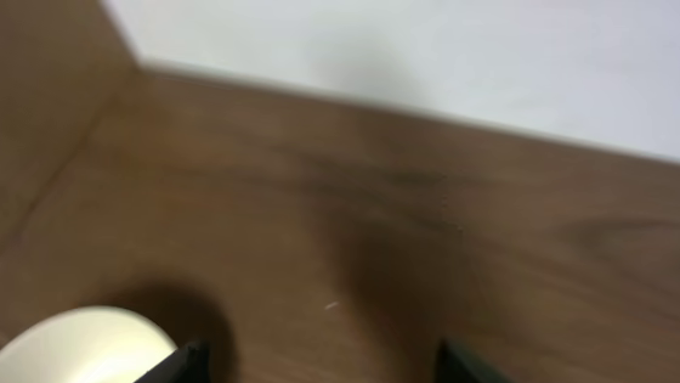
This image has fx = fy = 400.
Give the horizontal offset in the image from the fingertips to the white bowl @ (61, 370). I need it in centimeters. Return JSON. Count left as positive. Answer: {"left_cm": 18.7}
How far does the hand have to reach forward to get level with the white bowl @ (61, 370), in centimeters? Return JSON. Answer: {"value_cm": 13.9}
